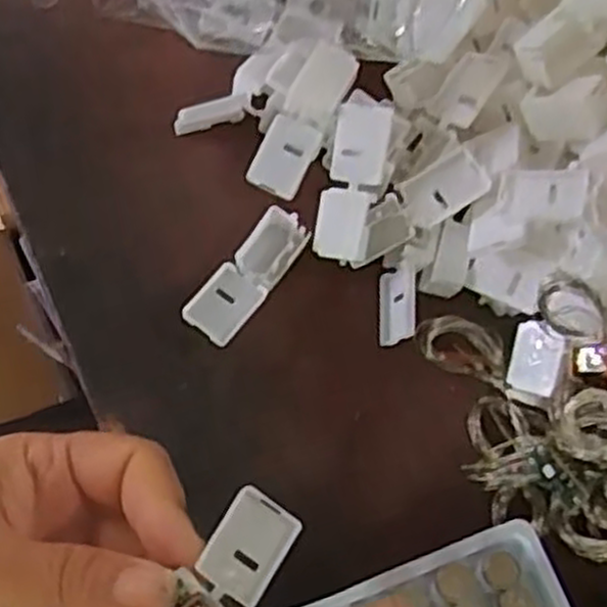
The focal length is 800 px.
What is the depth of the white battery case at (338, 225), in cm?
29.0
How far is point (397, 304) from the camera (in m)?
0.28
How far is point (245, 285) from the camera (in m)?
0.28
